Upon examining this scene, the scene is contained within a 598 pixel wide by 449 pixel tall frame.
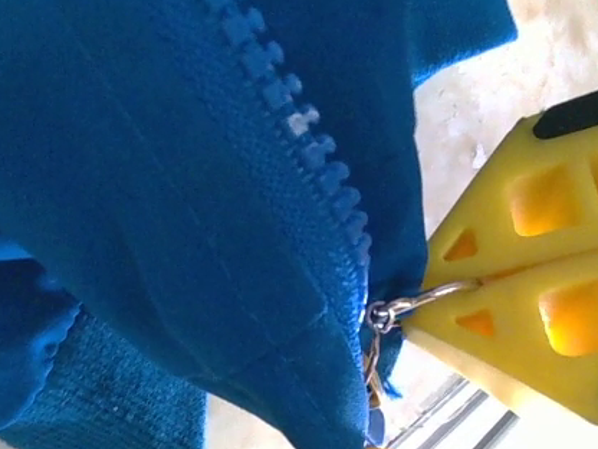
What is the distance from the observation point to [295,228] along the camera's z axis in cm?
6.6

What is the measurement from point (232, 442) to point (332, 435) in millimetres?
114

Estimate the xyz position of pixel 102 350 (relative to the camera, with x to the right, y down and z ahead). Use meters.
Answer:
(-0.038, 0.025, 0.112)

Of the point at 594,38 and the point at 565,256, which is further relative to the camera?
the point at 594,38

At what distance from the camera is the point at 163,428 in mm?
122

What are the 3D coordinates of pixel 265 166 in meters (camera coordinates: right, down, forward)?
(-0.004, -0.006, 0.065)

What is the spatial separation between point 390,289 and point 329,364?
2.8cm

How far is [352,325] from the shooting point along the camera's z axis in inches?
2.79

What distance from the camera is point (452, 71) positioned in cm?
24.4

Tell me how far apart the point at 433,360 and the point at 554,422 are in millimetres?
166

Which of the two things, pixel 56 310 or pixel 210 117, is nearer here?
pixel 210 117

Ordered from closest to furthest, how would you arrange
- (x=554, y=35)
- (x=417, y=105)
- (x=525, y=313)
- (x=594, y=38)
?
(x=525, y=313) → (x=417, y=105) → (x=554, y=35) → (x=594, y=38)

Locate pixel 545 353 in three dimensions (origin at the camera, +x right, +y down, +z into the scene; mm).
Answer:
(37, 19, 81)

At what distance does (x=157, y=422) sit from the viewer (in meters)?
0.120

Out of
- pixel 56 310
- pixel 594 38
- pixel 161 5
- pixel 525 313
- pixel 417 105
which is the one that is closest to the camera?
pixel 161 5

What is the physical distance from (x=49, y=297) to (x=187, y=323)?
5.1 centimetres

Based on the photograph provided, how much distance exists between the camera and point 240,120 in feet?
0.211

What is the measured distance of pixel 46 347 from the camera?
0.105m

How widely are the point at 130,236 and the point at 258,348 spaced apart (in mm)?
20

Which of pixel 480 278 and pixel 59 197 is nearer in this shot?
pixel 59 197

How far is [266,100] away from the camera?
6.5 cm

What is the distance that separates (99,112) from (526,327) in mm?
66

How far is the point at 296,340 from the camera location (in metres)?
0.067
